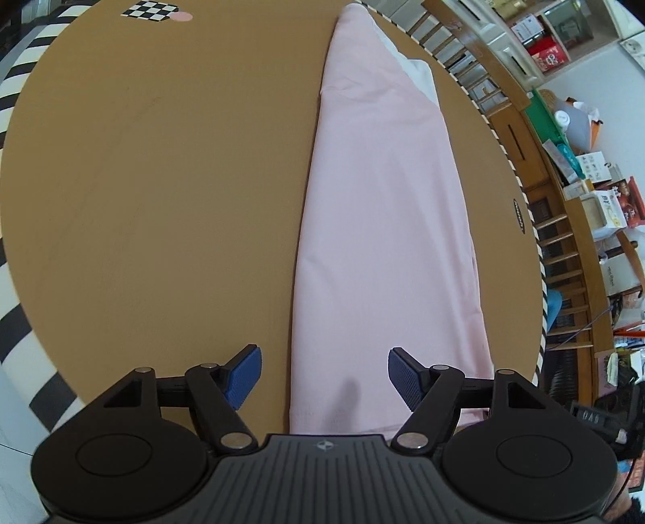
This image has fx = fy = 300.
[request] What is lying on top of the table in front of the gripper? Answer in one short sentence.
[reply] A folded pink cloth is lying on the table.
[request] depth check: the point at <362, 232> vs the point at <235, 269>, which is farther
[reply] The point at <362, 232>.
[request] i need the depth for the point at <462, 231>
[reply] 13.3 inches.
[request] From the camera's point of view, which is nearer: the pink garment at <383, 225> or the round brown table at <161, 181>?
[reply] The round brown table.
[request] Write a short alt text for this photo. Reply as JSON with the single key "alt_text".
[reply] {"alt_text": "A black gripper with blue pads reaches toward a folded pink cloth on a round brown table with a black-and-white checkered edge."}
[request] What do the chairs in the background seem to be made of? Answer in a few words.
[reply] Brown wood
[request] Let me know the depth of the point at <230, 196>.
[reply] 7.3 inches.
